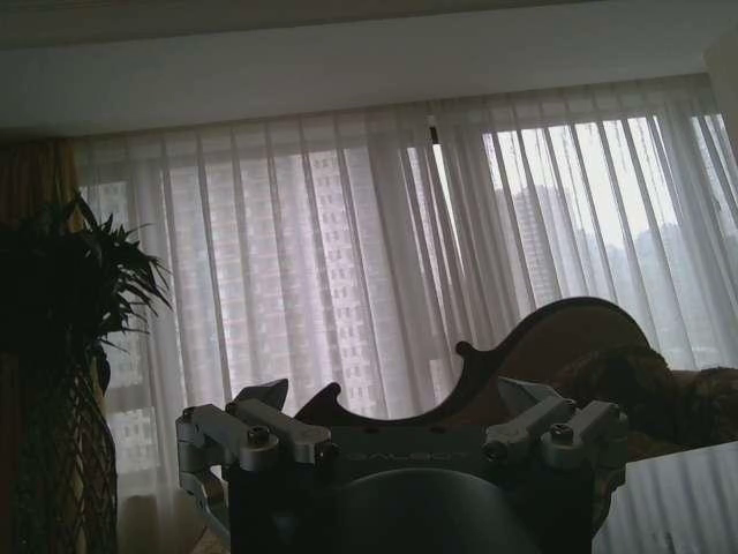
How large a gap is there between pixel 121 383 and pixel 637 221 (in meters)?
2.980

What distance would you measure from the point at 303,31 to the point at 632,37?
1.533m

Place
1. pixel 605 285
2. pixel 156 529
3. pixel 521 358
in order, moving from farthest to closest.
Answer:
pixel 605 285 > pixel 156 529 > pixel 521 358

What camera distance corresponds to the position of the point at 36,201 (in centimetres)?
215.6

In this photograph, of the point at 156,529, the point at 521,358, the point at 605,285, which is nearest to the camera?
the point at 521,358

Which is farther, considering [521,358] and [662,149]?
[662,149]

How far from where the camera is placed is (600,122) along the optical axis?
2733 millimetres

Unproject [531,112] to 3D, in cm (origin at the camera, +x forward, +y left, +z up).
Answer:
(271.4, -96.9, 100.7)

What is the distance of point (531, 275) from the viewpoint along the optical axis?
2.548 metres

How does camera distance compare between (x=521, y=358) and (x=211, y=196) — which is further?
(x=211, y=196)

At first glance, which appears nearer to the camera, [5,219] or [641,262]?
[5,219]

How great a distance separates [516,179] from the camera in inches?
103.88

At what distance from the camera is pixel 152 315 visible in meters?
2.313

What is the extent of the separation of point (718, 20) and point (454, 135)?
1290 mm

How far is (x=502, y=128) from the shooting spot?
268.2cm

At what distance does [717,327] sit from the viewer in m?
2.573

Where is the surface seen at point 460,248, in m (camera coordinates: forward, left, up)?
(2.530, -0.505, 0.174)

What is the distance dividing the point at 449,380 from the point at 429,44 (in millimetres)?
1604

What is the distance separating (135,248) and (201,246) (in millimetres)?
628

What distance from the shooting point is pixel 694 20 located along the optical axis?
6.606 ft

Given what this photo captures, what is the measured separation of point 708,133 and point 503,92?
1.406m

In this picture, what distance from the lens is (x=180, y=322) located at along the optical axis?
2.310m

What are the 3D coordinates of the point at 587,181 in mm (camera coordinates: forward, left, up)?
(2663, -1287, 579)
